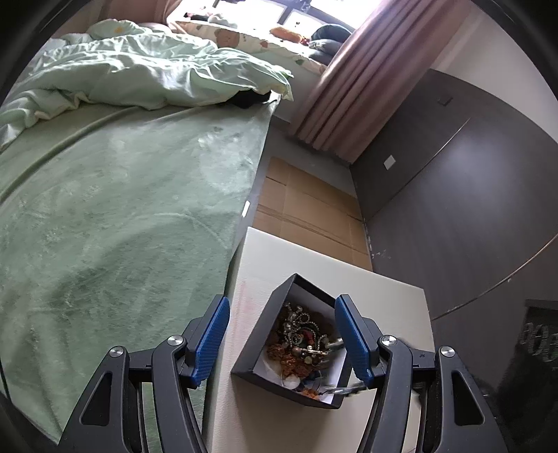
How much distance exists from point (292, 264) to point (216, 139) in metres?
0.298

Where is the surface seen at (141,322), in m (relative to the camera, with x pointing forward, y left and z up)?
(0.171, 0.140, -0.080)

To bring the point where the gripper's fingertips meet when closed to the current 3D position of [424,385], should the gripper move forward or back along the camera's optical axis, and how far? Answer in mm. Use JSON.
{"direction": "back", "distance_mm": 73}

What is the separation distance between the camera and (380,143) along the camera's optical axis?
1339 mm

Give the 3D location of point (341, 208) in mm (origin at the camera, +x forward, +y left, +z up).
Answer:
(1277, -375, 208)

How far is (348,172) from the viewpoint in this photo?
1.642 metres

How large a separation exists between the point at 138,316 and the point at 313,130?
1544 millimetres

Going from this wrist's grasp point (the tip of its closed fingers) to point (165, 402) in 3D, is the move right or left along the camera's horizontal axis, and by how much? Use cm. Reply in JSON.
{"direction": "left", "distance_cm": 3.4}

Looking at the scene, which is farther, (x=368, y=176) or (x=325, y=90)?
(x=368, y=176)

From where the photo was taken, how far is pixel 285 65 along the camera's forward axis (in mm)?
1114

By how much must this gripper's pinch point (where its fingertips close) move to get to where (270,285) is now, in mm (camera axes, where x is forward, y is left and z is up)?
(138, 13, -20)

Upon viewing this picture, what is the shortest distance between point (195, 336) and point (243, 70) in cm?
68.2

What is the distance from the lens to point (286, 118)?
146.1 centimetres

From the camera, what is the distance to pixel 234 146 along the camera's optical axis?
408mm

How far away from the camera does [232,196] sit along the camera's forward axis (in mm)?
330

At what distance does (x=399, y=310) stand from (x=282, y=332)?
270 mm

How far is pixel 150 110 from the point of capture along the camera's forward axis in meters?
0.352

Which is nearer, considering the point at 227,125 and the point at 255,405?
the point at 255,405

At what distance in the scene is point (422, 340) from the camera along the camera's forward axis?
336mm

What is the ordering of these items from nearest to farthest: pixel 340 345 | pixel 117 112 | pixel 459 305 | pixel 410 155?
pixel 340 345, pixel 117 112, pixel 459 305, pixel 410 155

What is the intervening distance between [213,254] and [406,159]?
1.257 meters

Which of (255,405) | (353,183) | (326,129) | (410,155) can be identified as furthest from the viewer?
(353,183)

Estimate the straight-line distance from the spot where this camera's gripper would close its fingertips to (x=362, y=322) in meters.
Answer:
0.056

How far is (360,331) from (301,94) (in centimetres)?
164.5

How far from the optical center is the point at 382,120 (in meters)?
1.267

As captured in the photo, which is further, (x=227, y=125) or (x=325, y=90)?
(x=325, y=90)

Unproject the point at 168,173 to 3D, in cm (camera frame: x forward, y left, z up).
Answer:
(28.8, 17.3, 10.6)
